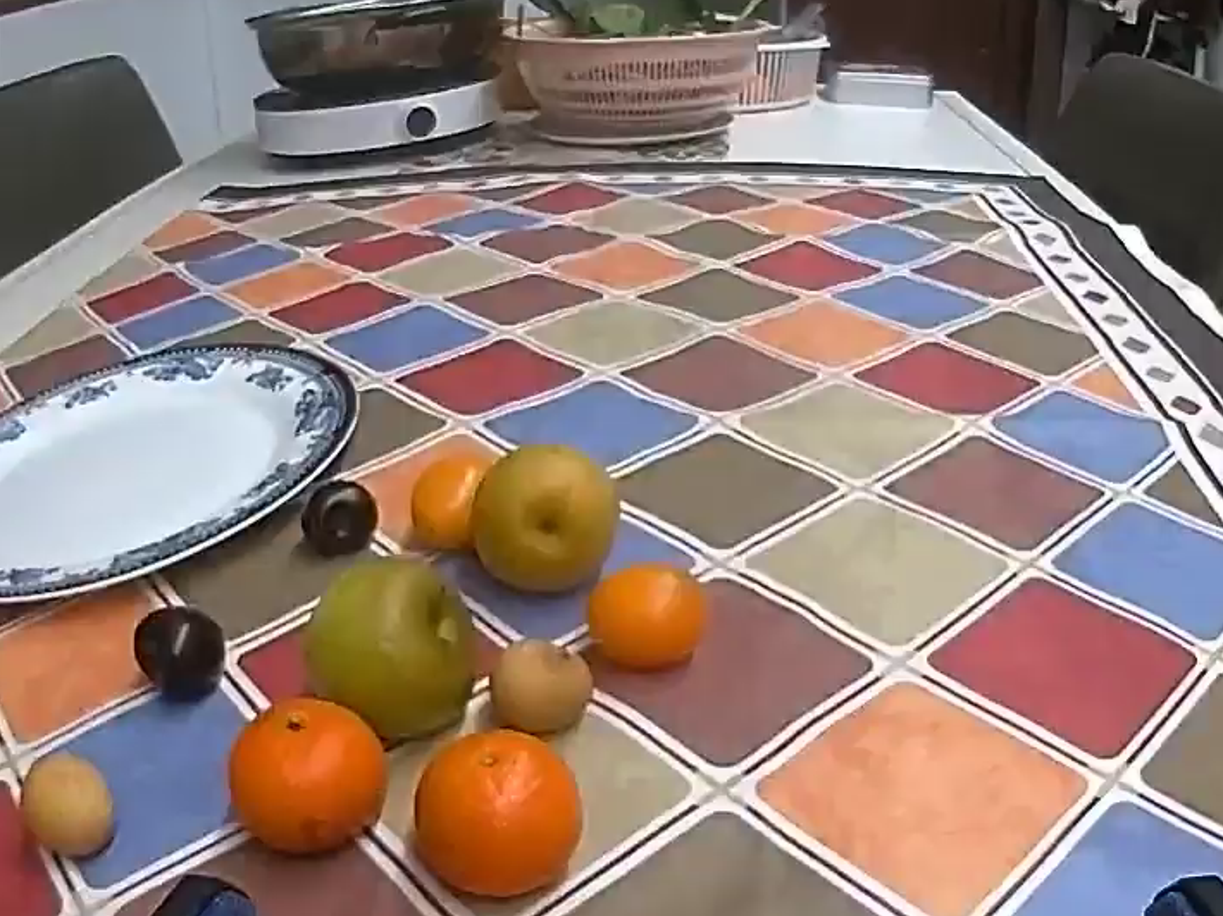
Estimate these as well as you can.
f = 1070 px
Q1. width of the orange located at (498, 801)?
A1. about 4.0 centimetres

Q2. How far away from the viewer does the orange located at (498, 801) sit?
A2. about 23.5 centimetres

